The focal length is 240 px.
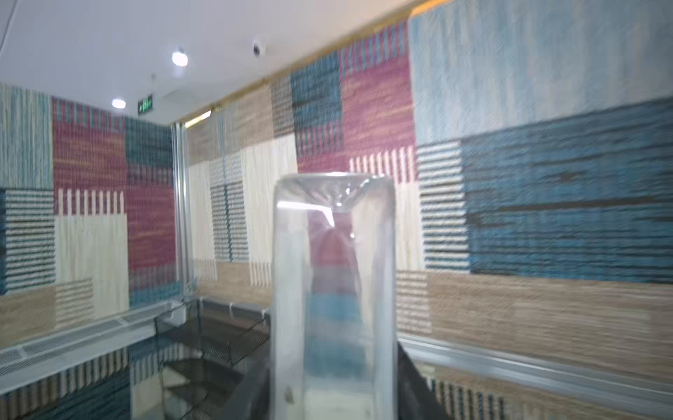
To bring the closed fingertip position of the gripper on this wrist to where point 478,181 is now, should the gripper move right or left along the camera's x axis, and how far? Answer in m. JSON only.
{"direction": "right", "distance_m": 0.240}

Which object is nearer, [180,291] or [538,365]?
[538,365]

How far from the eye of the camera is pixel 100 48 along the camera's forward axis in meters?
0.467

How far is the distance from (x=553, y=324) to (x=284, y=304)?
462mm

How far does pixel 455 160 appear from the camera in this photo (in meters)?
0.402

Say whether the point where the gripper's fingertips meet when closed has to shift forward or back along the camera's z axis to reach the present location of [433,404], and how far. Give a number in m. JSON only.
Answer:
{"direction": "back", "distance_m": 0.035}

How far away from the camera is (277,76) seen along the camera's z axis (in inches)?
22.97

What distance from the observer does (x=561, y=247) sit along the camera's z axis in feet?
1.126

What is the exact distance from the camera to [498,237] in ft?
1.245

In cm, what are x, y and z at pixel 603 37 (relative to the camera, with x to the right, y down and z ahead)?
(35.7, -21.0, 31.3)

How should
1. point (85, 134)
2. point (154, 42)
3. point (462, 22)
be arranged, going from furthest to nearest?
point (85, 134) > point (154, 42) > point (462, 22)

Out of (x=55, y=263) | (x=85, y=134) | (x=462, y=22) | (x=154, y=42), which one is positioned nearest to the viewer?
(x=462, y=22)

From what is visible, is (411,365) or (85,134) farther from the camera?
(85,134)

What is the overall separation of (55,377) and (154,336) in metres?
0.205

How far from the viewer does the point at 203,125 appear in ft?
2.454

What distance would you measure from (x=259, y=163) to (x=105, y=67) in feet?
1.209

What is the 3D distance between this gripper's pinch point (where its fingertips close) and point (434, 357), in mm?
409

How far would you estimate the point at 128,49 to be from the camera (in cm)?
47.6

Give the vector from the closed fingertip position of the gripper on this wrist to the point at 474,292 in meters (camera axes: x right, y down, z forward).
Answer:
(0.241, 0.085, 0.307)

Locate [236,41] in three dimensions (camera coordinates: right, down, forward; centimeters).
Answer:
(-19.6, -31.7, 48.3)

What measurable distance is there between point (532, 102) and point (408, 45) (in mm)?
220

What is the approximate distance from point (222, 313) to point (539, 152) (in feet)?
2.644

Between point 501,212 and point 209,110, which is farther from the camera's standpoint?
point 209,110

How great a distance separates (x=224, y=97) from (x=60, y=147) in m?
0.408

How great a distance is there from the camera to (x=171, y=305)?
741 millimetres

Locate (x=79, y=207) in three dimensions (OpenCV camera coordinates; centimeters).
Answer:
(-65.8, 0.0, 61.3)

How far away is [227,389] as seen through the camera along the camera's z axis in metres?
0.677
